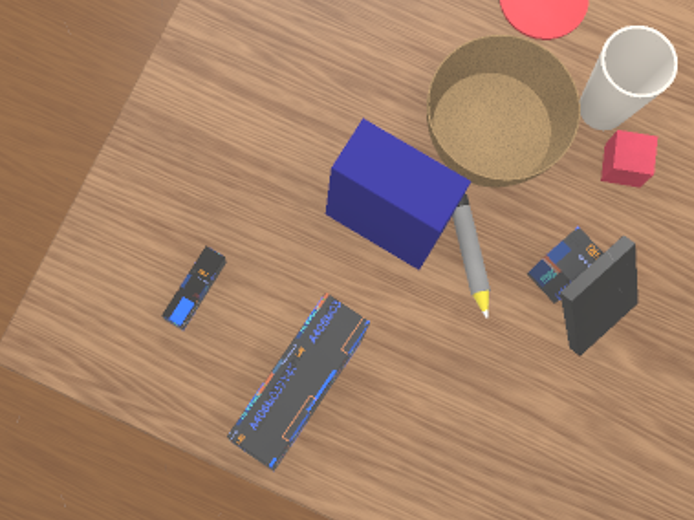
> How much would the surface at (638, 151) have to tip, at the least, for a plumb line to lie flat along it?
90°
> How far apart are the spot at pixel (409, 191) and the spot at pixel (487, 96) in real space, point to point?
22 cm
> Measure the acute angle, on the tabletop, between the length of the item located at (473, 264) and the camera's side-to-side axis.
78°
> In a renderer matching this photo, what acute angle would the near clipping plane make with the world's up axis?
76°
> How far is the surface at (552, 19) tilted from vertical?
90°
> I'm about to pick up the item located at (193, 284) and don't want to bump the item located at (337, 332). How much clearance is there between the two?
10 cm
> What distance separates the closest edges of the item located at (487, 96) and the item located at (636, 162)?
4 cm
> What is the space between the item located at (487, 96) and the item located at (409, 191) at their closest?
4 cm
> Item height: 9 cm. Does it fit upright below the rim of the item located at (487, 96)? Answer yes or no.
no
